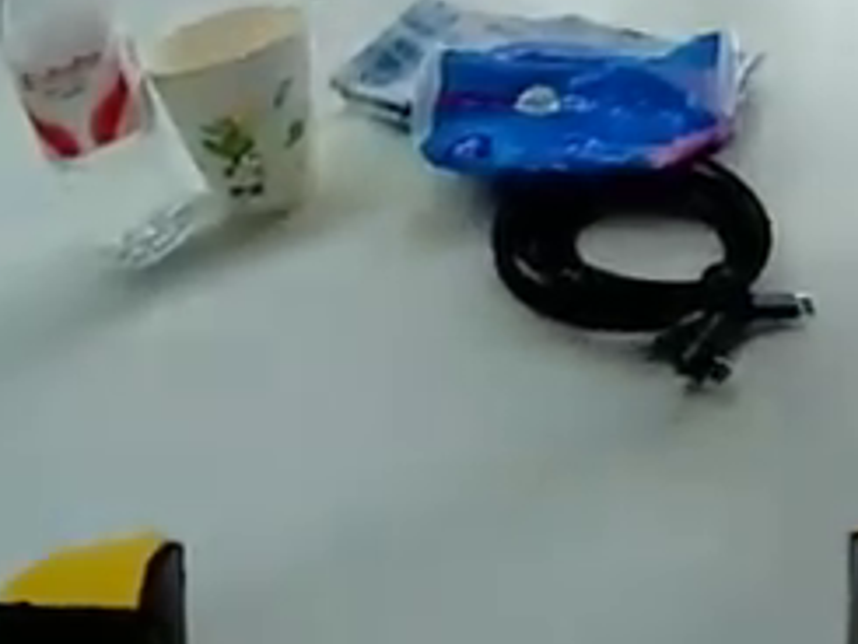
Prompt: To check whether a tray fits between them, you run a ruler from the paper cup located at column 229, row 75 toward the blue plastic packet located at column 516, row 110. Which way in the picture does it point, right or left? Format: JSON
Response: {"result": "right"}

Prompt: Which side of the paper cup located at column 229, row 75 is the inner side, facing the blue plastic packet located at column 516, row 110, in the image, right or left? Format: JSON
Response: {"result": "right"}

